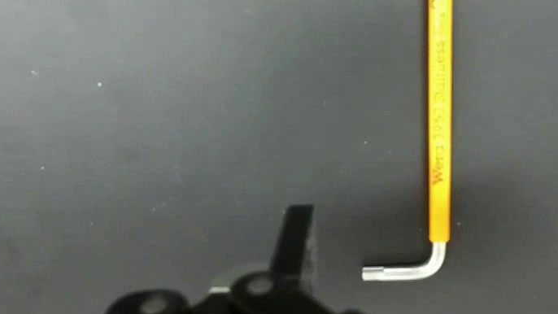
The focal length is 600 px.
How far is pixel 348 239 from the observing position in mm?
237

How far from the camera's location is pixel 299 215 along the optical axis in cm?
14.9

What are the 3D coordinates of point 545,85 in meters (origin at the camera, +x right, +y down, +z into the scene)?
(0.099, -0.027, 0.210)

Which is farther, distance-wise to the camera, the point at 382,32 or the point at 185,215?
the point at 185,215

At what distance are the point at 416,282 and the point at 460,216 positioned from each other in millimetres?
34

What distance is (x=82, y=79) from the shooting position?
22.4 cm

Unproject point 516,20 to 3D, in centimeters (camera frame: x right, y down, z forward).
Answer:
(8.5, -4.9, 20.4)

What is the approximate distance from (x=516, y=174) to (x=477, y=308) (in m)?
0.062

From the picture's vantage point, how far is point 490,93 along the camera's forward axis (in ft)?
0.699

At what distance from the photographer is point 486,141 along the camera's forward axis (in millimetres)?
219

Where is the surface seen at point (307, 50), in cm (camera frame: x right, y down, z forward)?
(1.1, -3.8, 21.4)

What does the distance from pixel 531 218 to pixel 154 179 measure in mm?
148

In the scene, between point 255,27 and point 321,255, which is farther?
point 321,255

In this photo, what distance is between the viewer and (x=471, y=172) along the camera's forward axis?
0.734 ft

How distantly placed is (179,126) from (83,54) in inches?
1.60

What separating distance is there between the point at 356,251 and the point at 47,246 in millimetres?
120

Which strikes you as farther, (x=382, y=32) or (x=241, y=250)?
(x=241, y=250)

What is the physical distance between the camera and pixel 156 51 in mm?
219

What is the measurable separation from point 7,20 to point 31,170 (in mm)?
54

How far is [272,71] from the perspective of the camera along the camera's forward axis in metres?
0.218

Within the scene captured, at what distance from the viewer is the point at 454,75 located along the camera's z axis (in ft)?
0.696
